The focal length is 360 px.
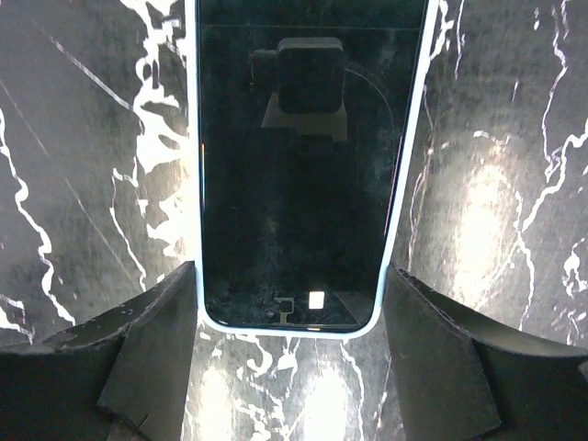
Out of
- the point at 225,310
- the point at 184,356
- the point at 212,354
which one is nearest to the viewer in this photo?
the point at 184,356

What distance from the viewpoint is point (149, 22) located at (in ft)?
0.393

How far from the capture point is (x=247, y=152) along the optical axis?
0.123 metres

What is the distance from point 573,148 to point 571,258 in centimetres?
4.7

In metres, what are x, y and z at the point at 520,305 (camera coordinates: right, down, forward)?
(0.098, 0.036, 0.157)

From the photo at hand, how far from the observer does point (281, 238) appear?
0.442 feet

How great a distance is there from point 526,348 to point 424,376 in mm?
41

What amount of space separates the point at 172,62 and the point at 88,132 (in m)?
0.042

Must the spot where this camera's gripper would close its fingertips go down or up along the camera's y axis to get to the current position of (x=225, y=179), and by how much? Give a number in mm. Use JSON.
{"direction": "up", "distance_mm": 35}

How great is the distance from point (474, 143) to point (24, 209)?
17.9 centimetres

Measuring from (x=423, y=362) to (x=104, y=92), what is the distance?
5.43 inches

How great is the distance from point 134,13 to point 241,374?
157 millimetres

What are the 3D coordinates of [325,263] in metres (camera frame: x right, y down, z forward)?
(0.011, 0.015, 0.138)

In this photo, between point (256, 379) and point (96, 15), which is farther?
point (256, 379)

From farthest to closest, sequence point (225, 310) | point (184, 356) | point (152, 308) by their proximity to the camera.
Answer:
point (225, 310), point (184, 356), point (152, 308)

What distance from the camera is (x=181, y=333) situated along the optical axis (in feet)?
0.374

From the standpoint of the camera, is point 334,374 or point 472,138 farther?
point 334,374

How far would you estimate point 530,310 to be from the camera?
15.8cm

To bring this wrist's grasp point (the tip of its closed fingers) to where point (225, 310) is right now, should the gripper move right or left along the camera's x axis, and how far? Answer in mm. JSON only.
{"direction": "left", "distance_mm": 27}

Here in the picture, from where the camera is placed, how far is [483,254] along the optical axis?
0.148m

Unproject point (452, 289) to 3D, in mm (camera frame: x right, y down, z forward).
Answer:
(67, 28, 155)

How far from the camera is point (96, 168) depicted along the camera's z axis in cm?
13.9

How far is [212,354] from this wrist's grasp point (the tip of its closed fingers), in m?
0.061

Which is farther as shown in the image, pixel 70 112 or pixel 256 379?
pixel 256 379

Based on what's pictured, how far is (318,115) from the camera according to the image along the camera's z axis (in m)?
0.118

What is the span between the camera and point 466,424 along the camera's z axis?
0.244ft

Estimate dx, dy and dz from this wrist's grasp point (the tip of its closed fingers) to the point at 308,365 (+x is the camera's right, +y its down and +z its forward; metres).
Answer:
(0.007, 0.048, 0.023)
